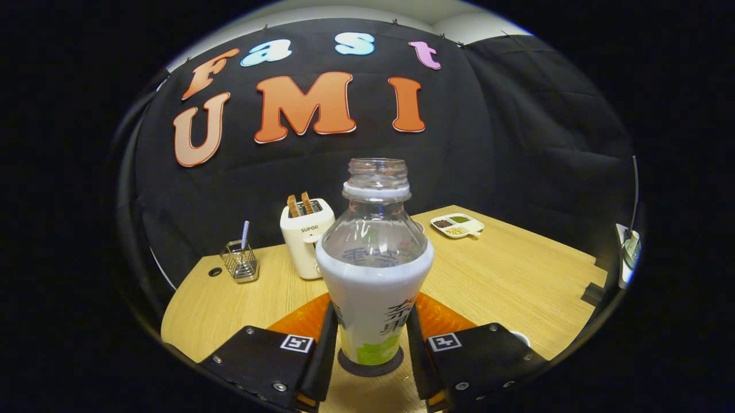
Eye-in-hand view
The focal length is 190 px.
Say the depth of the bottle @ <374, 269>.
Answer:
7.5 centimeters
Between the point at <280, 270> and the toaster @ <306, 240>, which is at greater depth?
Answer:
the point at <280, 270>
Estimate the distance between the camera and the wooden table @ <517, 281>.
Answer:
29.8 centimeters
How far does the point at <506, 233> lie from the point of view of this shot?
Answer:
49.3 centimeters
Say the depth of the point at <388, 104>.
Answer:
60.7 centimeters
depth check: the point at <314, 333> vs the point at <366, 73>, which is farther
Answer:
the point at <366, 73>
